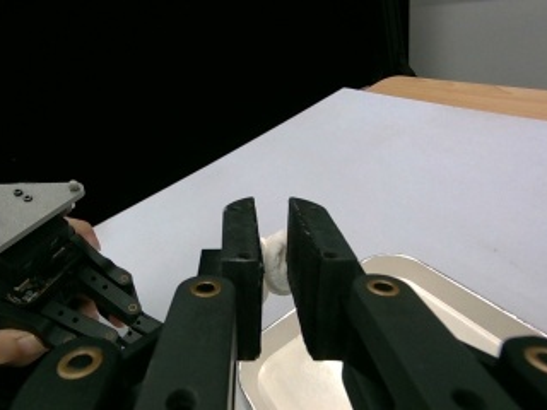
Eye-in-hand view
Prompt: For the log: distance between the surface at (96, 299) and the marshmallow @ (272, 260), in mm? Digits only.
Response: 172

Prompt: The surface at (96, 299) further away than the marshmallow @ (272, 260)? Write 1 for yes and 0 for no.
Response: 1

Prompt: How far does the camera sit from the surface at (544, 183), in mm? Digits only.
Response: 321

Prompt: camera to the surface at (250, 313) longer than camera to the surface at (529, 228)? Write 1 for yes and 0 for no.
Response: 0

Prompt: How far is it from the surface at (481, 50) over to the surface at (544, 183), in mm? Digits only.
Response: 938

